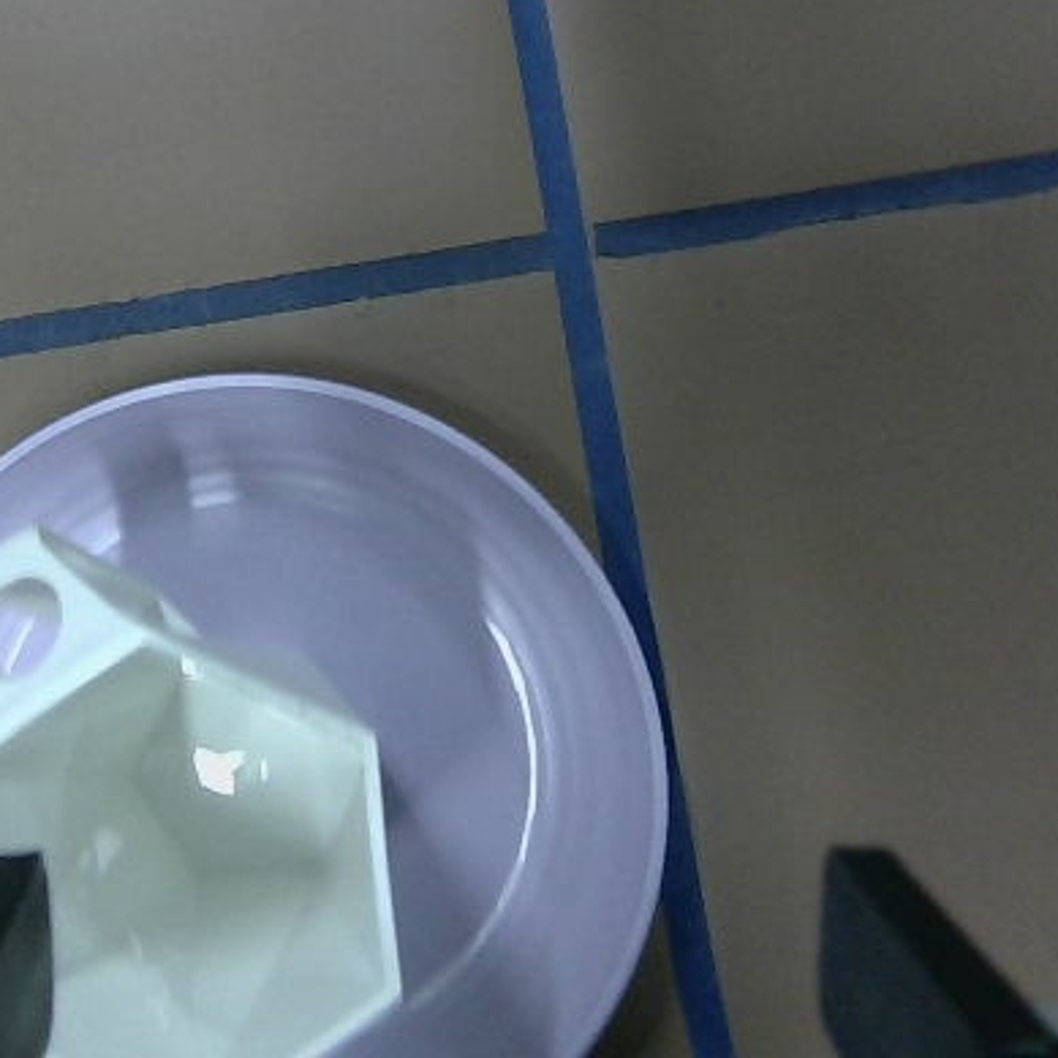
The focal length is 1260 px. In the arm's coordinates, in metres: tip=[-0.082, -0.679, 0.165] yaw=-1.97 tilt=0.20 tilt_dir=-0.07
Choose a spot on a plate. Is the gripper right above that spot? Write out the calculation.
Plate: pixel (316, 520)
Spot straight below the gripper: (435, 689)
Error right in the image ~ -0.030 m
Error up in the image ~ 0.043 m
Image right, in the arm's axes = (cos(yaw), sin(yaw)) = (cos(-1.97), sin(-1.97)) = (-0.389, -0.921)
Image up, in the arm's axes = (-sin(yaw), cos(yaw)) = (0.921, -0.389)
Move = error right * image right + error up * image up = -0.030 * (-0.389, -0.921) + 0.043 * (0.921, -0.389) = (0.051, 0.011) m
Goal = tip + move = (-0.082, -0.679) + (0.051, 0.011) = (-0.031, -0.668) m
Length of the move = sqrt(0.051**2 + 0.011**2) = 0.052 m
Lined up (within 0.02 m)? 0.052 >= 0.02, so no
